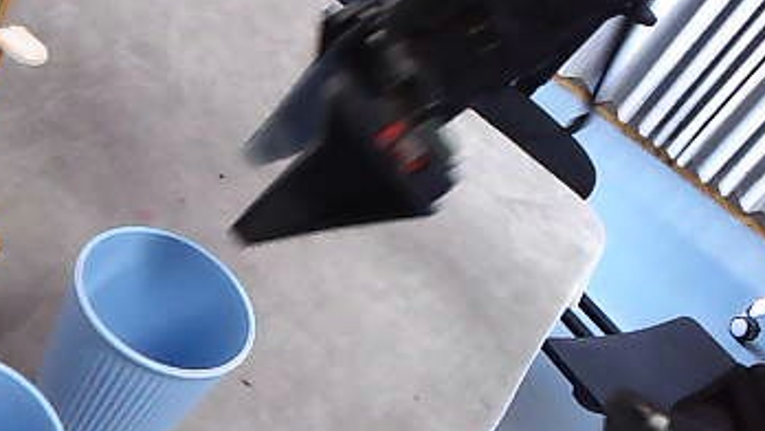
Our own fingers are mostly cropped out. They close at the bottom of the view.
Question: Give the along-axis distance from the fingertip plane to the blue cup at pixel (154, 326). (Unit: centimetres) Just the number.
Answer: 31.3

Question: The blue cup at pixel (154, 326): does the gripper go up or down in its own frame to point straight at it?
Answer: down

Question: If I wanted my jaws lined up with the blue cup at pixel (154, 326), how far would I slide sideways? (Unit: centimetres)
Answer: 5.6 left

